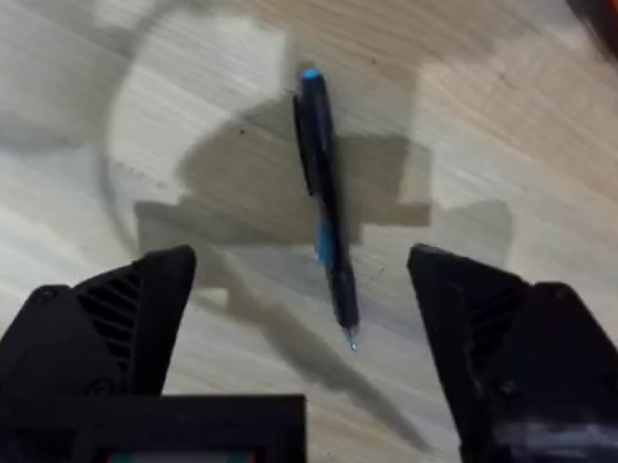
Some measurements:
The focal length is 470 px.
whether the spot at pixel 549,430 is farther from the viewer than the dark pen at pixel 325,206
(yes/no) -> no
